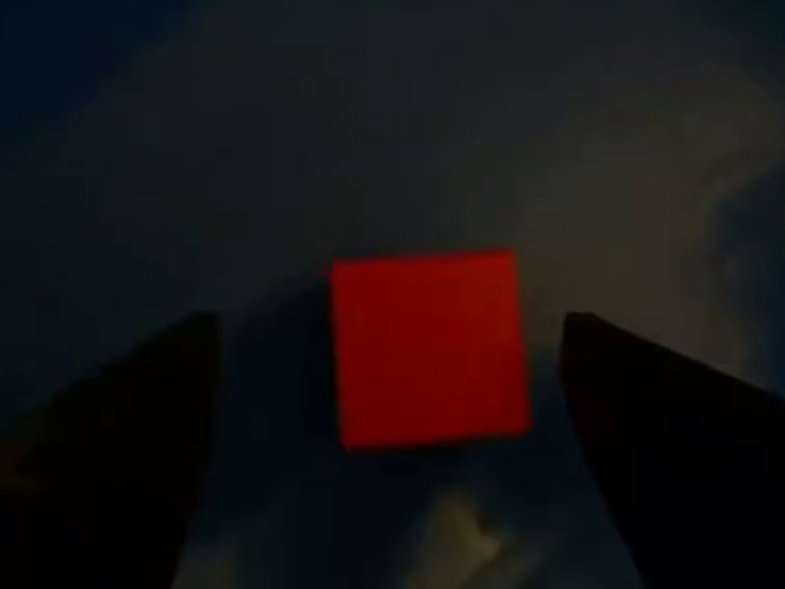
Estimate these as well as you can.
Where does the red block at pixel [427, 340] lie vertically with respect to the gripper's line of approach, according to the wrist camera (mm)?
up by 4 mm
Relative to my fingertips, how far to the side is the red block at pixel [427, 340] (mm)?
right by 4 mm
